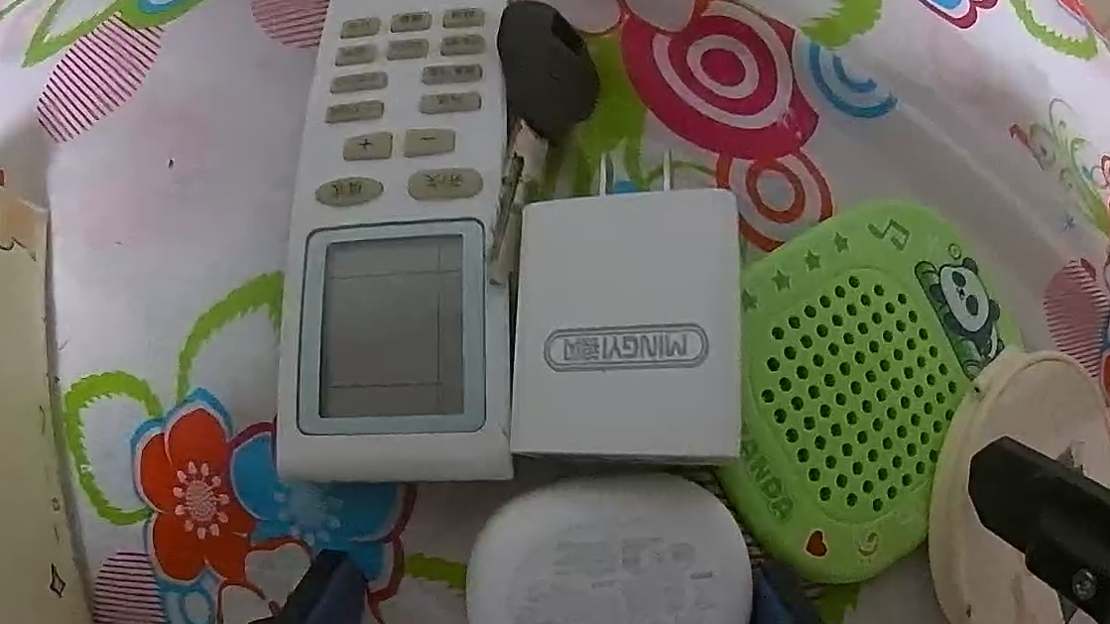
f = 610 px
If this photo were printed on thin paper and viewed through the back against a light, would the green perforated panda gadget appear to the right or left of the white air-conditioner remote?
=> Left
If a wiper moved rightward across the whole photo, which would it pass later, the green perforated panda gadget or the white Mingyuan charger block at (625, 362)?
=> The green perforated panda gadget
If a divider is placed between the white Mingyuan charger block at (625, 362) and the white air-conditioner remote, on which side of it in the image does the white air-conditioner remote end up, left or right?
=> Left
